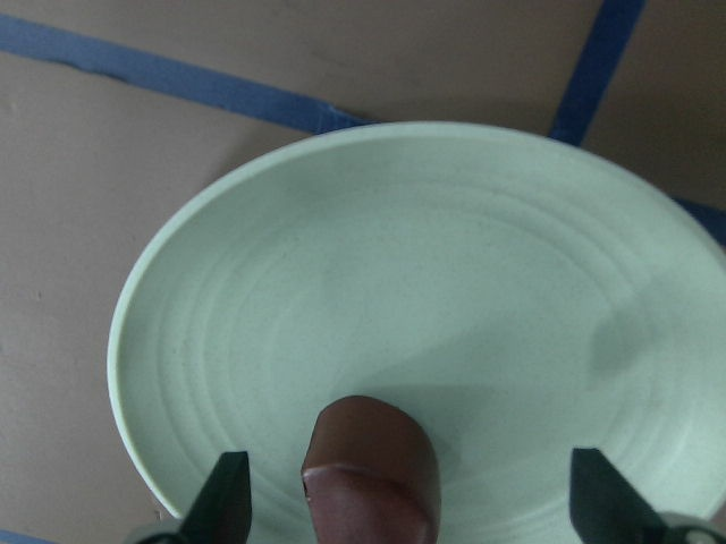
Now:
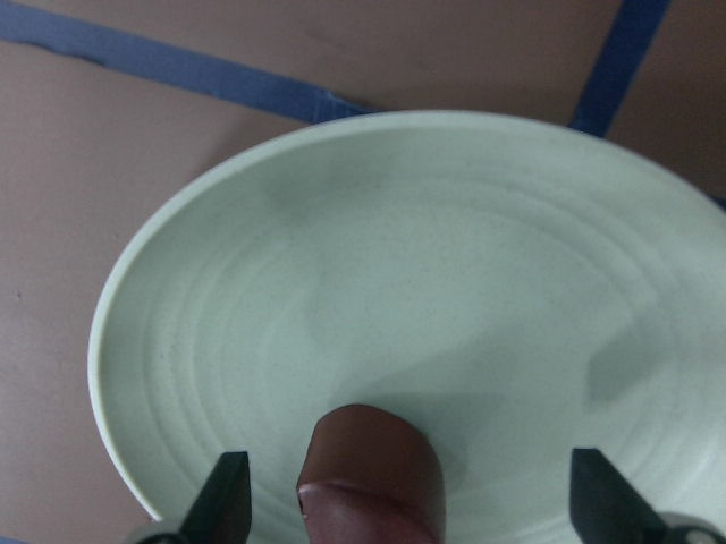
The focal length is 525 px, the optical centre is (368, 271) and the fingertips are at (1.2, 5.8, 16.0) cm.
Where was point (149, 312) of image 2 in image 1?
[164, 309]
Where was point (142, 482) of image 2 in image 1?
[154, 471]
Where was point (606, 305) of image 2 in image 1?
[586, 299]
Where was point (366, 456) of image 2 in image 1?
[366, 442]
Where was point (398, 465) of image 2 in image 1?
[396, 451]
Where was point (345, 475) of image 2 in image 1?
[347, 459]
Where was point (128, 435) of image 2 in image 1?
[142, 427]
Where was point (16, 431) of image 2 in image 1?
[32, 427]
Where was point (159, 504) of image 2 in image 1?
[170, 493]
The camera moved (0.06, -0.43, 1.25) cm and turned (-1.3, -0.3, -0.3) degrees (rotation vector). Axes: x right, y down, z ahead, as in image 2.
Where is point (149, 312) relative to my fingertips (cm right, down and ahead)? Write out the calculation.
In image 1: (164, 309)
Lens distortion: small
Without the rotation = (164, 309) rotated by (1.3, 0.3, 0.3) degrees = (167, 296)
Disparity in x = 167 − 149 = 18 px
Pixels from centre = 167 − 368 = -201 px
Depth = (focal length × move right − pixels from centre × move ahead) / disparity = (525 × 0.06 − (-201) × 1.25) / 18 = (31.5 − (-251.25)) / 18 = 282.75 / 18 = 15.7 cm
Right of the camera = (x − centre x) × depth / focal length = (149 − 368) × 15.7 / 525 = -6.5 cm
Down from the camera = (y − centre y) × depth / focal length = (312 − 271) × 15.7 / 525 = 1.2 cm
Offset = (right, down, depth) − fingertips = (-6.5, 1.2, 15.7) − (1.2, 5.8, 16.0) = (-7.7, -4.6, -0.3) cm
If I closed now, would that point be between the fingertips? no
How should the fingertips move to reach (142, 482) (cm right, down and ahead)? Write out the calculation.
In image 1: (154, 471)
Lens distortion: small
Without the rotation = (154, 471) rotated by (1.3, 0.3, 0.3) degrees = (158, 456)
Disparity in y = 456 − 482 = -26 px
Pixels from centre = 456 − 271 = 185 px
Depth = (focal length × move down − pixels from centre × move ahead) / disparity = (525 × (-0.43) − 185 × 1.25) / (-26) = (-225.75 − 231.25) / (-26) = -457 / (-26) = 17.6 cm
Right of the camera = (x − centre x) × depth / focal length = (142 − 368) × 17.6 / 525 = -7.6 cm
Down from the camera = (y − centre y) × depth / focal length = (482 − 271) × 17.6 / 525 = 7.1 cm
Offset = (right, down, depth) − fingertips = (-7.6, 7.1, 17.6) − (1.2, 5.8, 16.0) = (-8.8, 1.3, 1.6) cm
If I closed now, would that point be between the fingertips? no
